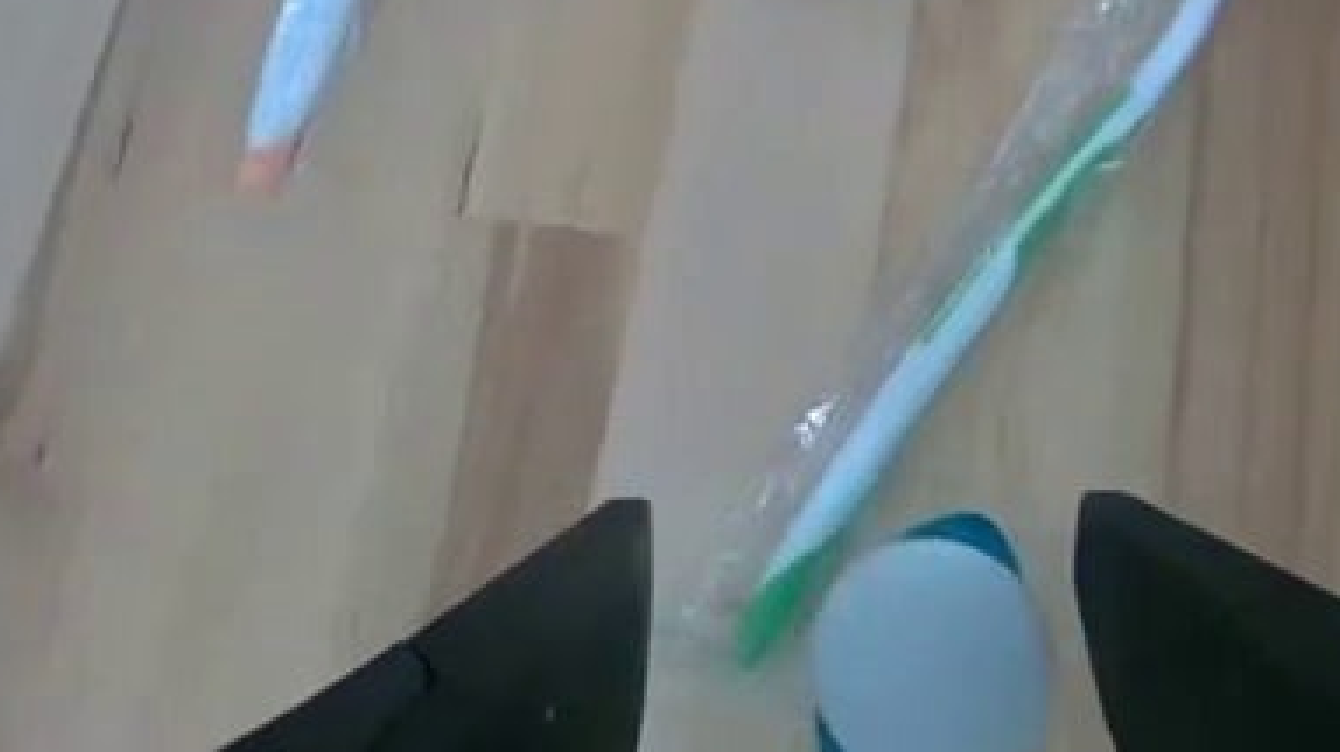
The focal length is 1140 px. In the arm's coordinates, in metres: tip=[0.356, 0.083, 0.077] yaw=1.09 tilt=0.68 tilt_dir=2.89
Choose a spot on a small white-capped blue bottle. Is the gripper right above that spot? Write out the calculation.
Small white-capped blue bottle: pixel (925, 669)
Going straight down, the gripper lands at: (881, 530)
Gap right in the image ≈ 0.003 m
Gap up in the image ≈ -0.013 m
Image right, in the arm's axes = (cos(yaw), sin(yaw)) = (cos(1.09), sin(1.09)) = (0.462, 0.887)
Image up, in the arm's axes = (-sin(yaw), cos(yaw)) = (-0.887, 0.462)
Move = gap right × image right + gap up × image up = 0.003 × (0.462, 0.887) + (-0.013) × (-0.887, 0.462) = (0.013, -0.003) m
New position = tip + move = (0.356, 0.083) + (0.013, -0.003) = (0.369, 0.080) m
Distance to move = √(0.013² + (-0.003)²) = 0.013 m
Lined up (within 0.02 m)? 0.013 < 0.02, so yes
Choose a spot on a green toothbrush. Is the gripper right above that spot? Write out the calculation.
Green toothbrush: pixel (1037, 222)
Going straight down, the gripper lands at: (881, 530)
Gap right in the image ≈ 0.021 m
Gap up in the image ≈ 0.063 m
Image right, in the arm's axes = (cos(yaw), sin(yaw)) = (cos(1.09), sin(1.09)) = (0.462, 0.887)
Image up, in the arm's axes = (-sin(yaw), cos(yaw)) = (-0.887, 0.462)
Move = gap right × image right + gap up × image up = 0.021 × (0.462, 0.887) + 0.063 × (-0.887, 0.462) = (-0.046, 0.048) m
New position = tip + move = (0.356, 0.083) + (-0.046, 0.048) = (0.310, 0.131) m
Distance to move = √((-0.046)² + 0.048²) = 0.066 m
Lined up (within 0.02 m)? 0.066 ≥ 0.02, so no
